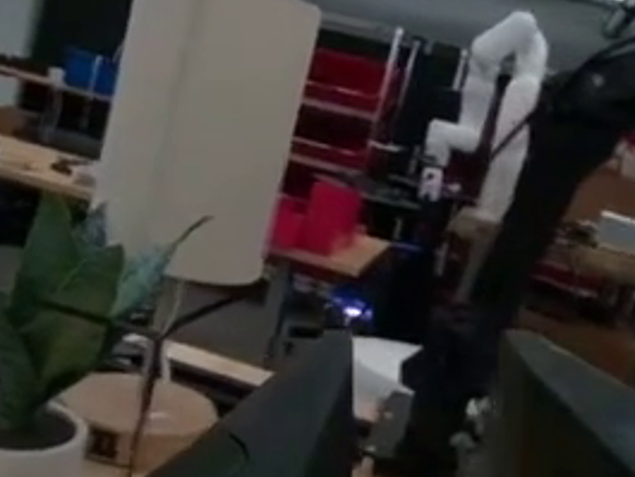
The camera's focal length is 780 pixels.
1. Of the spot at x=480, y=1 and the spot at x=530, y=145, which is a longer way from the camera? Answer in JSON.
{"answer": "spot at x=480, y=1"}
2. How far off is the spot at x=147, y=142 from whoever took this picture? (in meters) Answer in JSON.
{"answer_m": 0.640}
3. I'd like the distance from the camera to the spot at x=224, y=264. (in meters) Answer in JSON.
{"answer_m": 0.683}
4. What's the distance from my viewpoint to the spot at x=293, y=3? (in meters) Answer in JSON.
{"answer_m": 0.673}
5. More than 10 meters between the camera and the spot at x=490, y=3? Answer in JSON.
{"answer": false}
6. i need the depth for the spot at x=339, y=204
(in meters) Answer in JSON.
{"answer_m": 2.675}
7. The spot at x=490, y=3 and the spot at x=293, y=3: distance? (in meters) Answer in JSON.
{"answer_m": 4.470}
